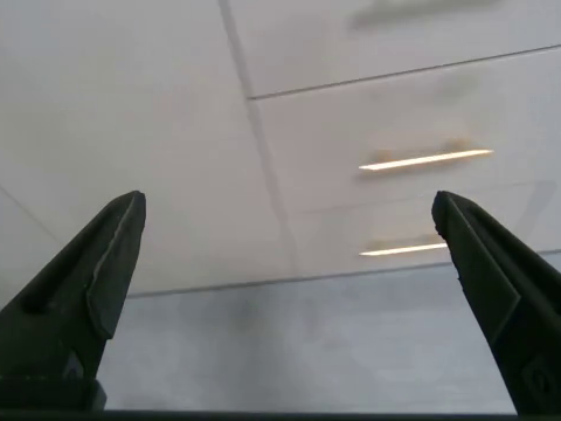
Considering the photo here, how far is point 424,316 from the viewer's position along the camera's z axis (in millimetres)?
772

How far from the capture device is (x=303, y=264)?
77.2cm

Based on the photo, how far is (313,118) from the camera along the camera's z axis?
0.485 meters

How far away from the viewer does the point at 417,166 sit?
570 millimetres

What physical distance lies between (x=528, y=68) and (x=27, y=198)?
695 millimetres

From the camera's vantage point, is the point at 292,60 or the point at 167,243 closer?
the point at 292,60

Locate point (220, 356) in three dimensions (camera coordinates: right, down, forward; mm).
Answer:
(-127, 306, 797)

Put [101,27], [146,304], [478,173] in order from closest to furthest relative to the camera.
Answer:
[101,27] → [478,173] → [146,304]

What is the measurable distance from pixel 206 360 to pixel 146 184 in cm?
43.3

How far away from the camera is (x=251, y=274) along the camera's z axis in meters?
0.784

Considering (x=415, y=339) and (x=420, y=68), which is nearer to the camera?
(x=420, y=68)

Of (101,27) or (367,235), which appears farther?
(367,235)

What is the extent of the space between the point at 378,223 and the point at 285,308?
290 millimetres

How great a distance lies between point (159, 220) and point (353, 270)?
1.410 ft

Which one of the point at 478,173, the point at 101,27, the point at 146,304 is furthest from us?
the point at 146,304

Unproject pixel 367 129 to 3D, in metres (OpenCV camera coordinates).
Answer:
(0.114, -0.107, 0.506)

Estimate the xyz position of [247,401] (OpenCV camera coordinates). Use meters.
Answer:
(-0.065, 0.374, 0.742)

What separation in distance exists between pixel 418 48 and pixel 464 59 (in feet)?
0.192

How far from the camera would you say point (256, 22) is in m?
0.386

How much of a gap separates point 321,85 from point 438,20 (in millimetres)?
136

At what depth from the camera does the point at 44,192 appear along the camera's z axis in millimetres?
550

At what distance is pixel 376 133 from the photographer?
51.5 cm

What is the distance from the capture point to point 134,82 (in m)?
0.423
